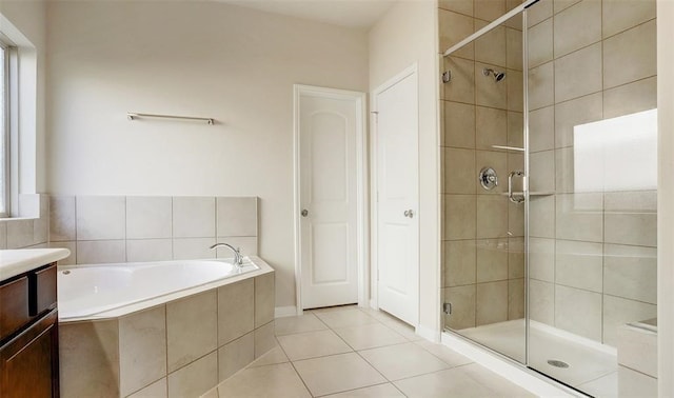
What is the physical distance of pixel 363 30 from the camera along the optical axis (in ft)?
10.9

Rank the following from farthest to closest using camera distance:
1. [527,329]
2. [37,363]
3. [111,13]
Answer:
[111,13]
[527,329]
[37,363]

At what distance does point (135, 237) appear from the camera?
8.76ft

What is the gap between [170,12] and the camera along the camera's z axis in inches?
109

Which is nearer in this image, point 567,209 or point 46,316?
point 46,316

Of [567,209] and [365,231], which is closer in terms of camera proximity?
[567,209]

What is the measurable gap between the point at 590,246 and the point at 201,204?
109 inches

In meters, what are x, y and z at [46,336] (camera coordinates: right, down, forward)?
(-1.02, 0.48, 1.23)

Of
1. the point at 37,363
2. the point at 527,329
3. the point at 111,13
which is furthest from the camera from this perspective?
the point at 111,13

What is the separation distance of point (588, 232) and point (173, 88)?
3.14 m

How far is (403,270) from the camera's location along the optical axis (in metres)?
2.80

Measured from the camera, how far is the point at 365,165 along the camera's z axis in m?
3.29

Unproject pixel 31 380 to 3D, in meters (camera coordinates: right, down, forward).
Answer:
(-0.95, 0.57, 1.09)

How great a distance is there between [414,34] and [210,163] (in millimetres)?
1891

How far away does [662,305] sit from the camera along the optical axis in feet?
3.86

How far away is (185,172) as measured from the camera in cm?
280

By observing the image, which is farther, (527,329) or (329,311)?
(329,311)

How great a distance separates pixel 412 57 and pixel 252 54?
4.40 ft

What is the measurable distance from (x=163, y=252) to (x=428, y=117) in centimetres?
223

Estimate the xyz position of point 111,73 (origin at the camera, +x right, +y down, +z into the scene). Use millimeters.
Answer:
(-1698, -946, 2641)

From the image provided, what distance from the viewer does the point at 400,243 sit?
2.84 meters

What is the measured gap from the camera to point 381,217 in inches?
124

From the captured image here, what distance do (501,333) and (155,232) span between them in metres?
2.60
